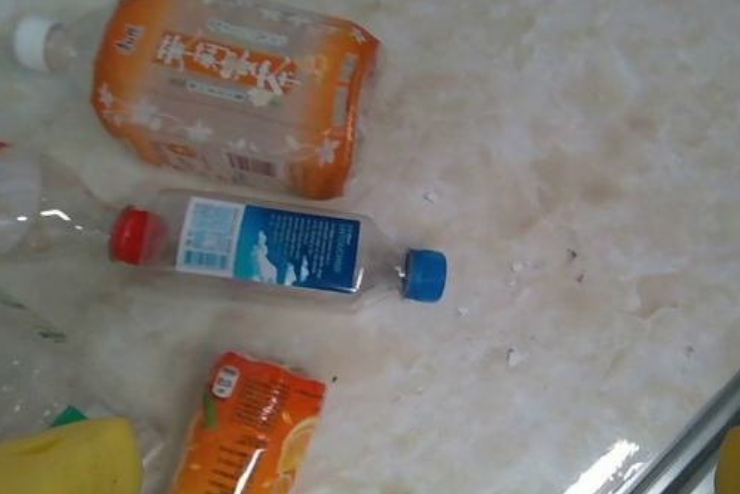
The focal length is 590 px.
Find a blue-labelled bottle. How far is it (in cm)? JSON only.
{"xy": [271, 247], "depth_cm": 30.4}
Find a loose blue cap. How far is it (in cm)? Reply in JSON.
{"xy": [424, 274], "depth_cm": 33.4}
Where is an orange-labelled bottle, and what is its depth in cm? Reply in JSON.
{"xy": [234, 87], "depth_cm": 30.5}
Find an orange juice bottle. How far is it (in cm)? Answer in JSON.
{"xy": [234, 473], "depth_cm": 26.8}
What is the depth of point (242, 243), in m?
0.302
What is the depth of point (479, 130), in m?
0.411
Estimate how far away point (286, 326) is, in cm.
35.1
